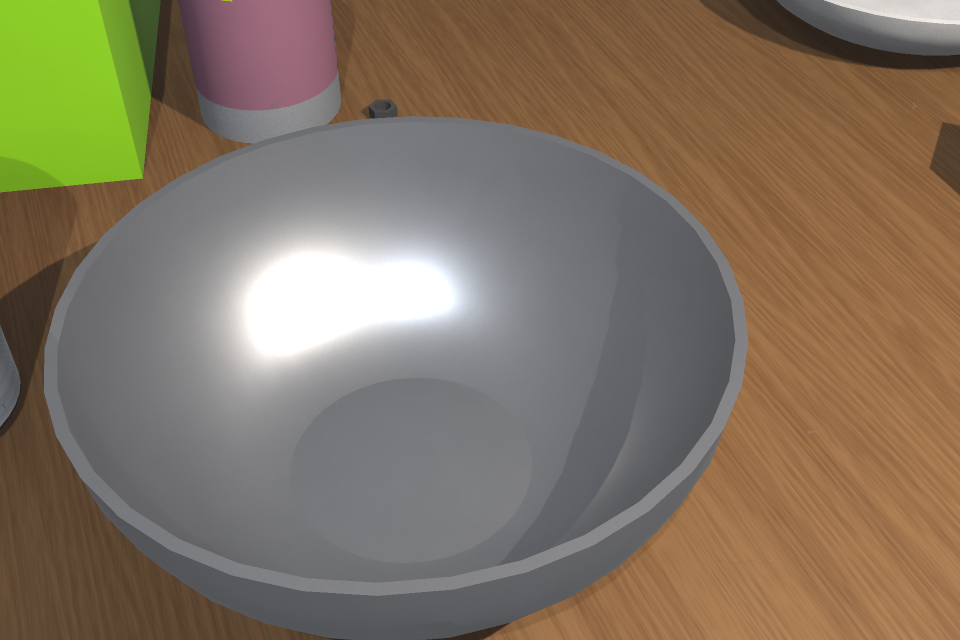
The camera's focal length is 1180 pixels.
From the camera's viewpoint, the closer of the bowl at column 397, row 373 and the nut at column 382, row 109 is the bowl.
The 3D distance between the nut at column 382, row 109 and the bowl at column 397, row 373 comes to 15.2 cm.
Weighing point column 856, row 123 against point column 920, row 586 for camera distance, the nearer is point column 920, row 586.
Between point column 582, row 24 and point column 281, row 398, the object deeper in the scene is point column 582, row 24.
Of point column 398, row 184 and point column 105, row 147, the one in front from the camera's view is point column 398, row 184.
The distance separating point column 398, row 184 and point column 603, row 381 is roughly 8.7 cm.
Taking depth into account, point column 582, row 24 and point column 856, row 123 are 13.0 cm apart.
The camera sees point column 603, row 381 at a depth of 33.4 cm.
